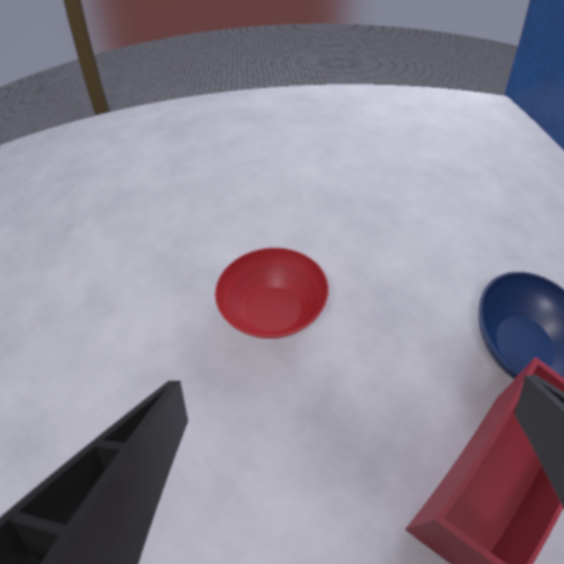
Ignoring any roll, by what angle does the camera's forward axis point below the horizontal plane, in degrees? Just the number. 50
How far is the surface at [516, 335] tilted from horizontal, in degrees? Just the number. 0
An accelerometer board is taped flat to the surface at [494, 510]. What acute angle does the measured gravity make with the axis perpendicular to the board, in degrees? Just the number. 0
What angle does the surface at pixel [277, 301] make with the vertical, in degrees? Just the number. 90
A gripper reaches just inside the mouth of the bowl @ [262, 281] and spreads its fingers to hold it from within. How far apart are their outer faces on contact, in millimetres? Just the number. 89
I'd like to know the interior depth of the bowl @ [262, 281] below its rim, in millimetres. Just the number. 28
